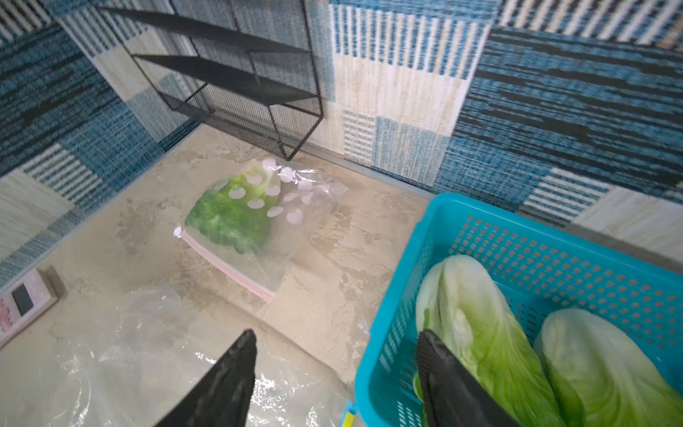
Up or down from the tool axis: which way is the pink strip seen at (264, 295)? down
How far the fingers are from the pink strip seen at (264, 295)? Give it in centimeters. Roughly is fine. 30 cm
